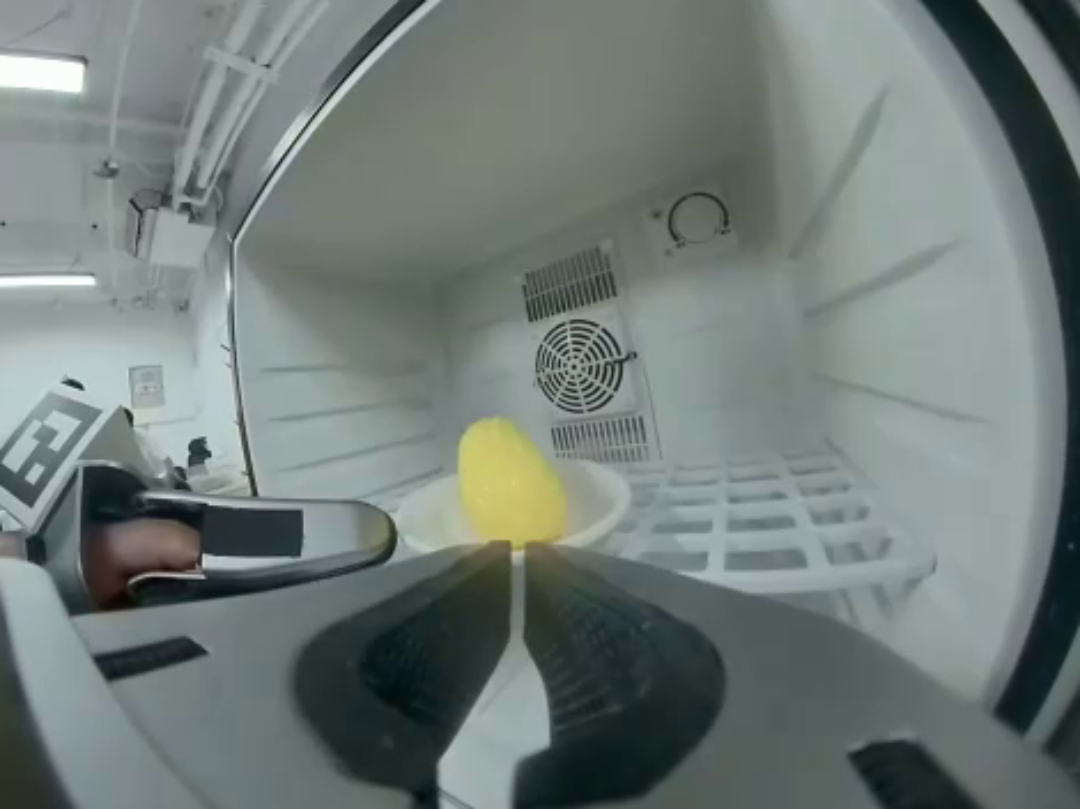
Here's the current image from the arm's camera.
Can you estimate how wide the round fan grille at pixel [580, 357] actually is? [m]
approx. 0.077 m
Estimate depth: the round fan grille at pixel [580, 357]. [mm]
approx. 292 mm
